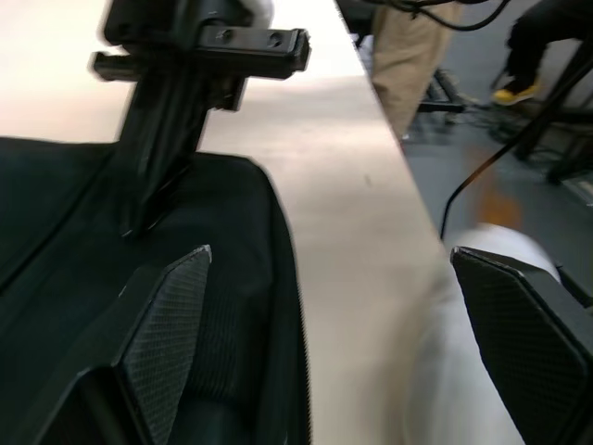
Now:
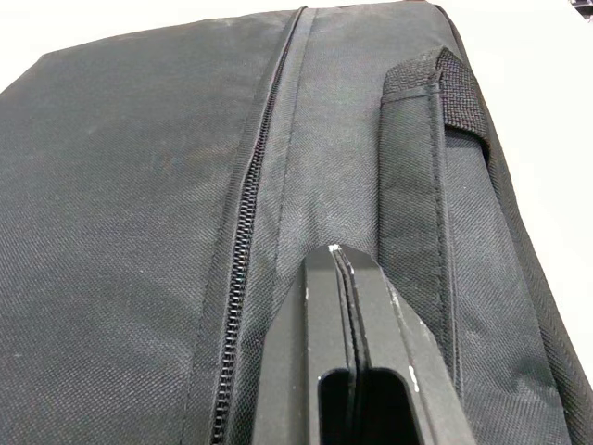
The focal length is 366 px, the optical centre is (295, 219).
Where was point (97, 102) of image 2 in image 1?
out of view
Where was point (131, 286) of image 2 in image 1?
out of view
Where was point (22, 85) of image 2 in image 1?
out of view
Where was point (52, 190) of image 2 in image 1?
out of view
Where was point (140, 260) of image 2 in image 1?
out of view
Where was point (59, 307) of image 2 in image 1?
out of view
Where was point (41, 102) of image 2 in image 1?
out of view
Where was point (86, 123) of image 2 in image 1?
out of view
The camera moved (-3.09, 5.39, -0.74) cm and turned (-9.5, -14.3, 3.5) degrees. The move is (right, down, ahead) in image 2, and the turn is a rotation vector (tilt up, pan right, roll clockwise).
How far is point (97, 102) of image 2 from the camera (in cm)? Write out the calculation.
Same point in image 1: out of view, so can't triangulate
Estimated depth ≈ 19.1 cm
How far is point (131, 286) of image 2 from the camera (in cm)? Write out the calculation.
Same point in image 1: out of view, so can't triangulate
Estimated depth ≈ 10.2 cm
